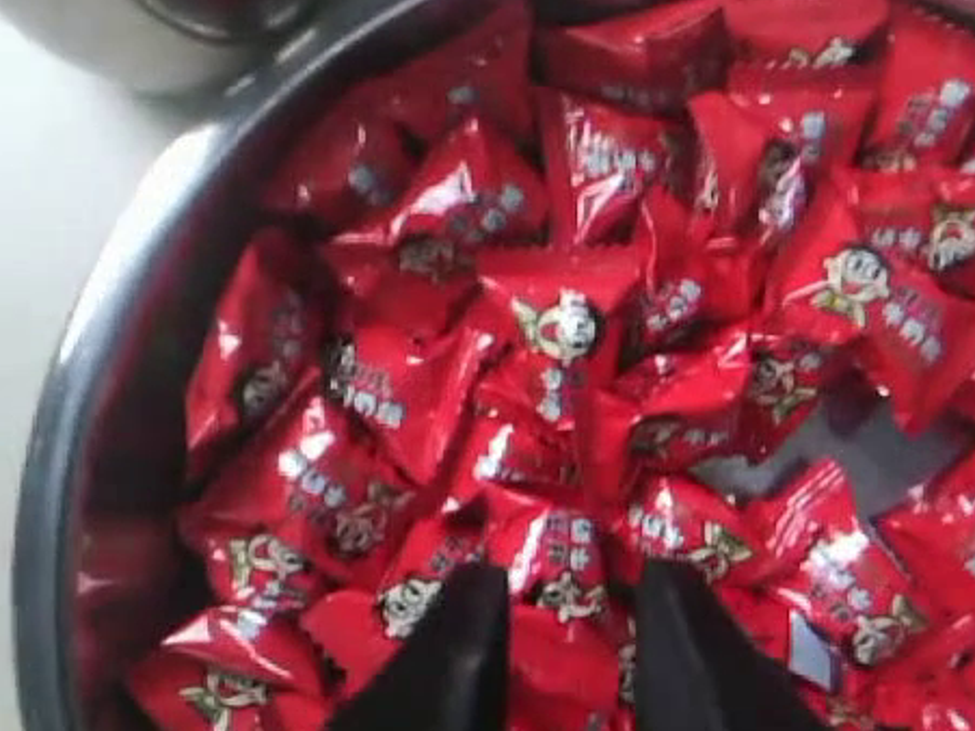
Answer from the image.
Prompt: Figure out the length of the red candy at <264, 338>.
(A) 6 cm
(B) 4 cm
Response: (B)

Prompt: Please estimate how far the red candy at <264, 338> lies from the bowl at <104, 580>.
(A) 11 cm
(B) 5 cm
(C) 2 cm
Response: (B)

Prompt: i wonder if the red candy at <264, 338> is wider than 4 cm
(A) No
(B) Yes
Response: (A)

